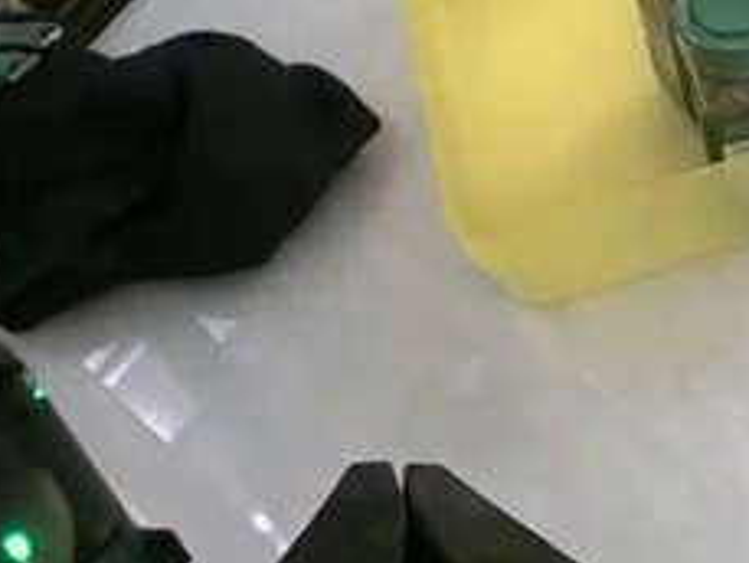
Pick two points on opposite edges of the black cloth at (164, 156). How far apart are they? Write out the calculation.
True span ≈ 11.8 cm
Opposite edges: (138, 57), (196, 275)
Span in the image = √((196 - 138)² + (275 - 57)²) = 226 px
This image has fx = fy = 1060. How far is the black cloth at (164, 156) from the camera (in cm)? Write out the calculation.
Distance = focal length × true span / span in the image = 1060 × 11.8 / 226 = 55.3 cm
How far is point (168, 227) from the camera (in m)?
0.531
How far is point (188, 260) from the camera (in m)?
0.534
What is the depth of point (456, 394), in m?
0.464
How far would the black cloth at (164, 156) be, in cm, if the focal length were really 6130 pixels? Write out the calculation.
Distance = focal length × true span / span in the image = 6130 × 11.8 / 226 = 320.1 cm
